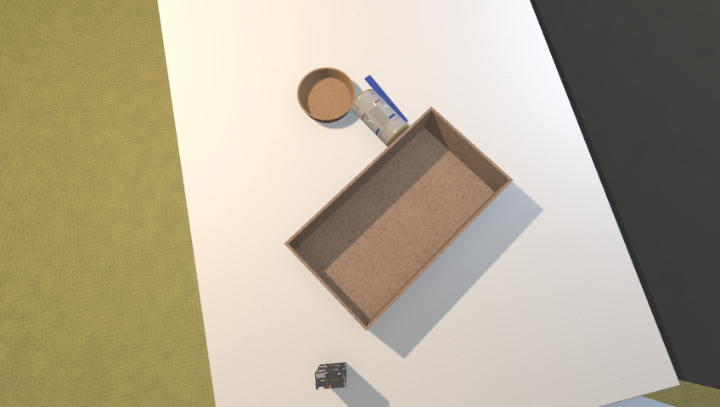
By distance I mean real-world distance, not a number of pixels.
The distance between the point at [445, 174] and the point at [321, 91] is 0.346 m.
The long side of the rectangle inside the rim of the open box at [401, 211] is 0.399 m.
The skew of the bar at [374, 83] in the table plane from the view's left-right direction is 53°.
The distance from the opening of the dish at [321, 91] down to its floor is 0.027 m.
